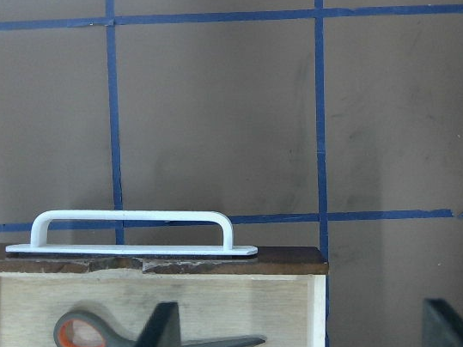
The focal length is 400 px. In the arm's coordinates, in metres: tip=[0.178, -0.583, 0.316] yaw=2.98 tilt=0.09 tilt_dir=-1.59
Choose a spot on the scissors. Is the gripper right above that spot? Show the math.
Scissors: pixel (91, 344)
Going straight down, the gripper lands at: (282, 210)
Gap right in the picture ≈ -0.178 m
Gap up in the picture ≈ -0.106 m
Picture right, in the arm's axes = (cos(yaw), sin(yaw)) = (cos(2.98), sin(2.98)) = (-0.987, 0.161)
Picture up, in the arm's axes = (-sin(yaw), cos(yaw)) = (-0.161, -0.987)
Move = gap right × picture right + gap up × picture up = -0.178 × (-0.987, 0.161) + (-0.106) × (-0.161, -0.987) = (0.193, 0.076) m
Goal = tip + move = (0.178, -0.583) + (0.193, 0.076) = (0.371, -0.507) m
Length of the move = √(0.193² + 0.076²) = 0.207 m
Lined up (within 0.02 m)? 0.207 ≥ 0.02, so no
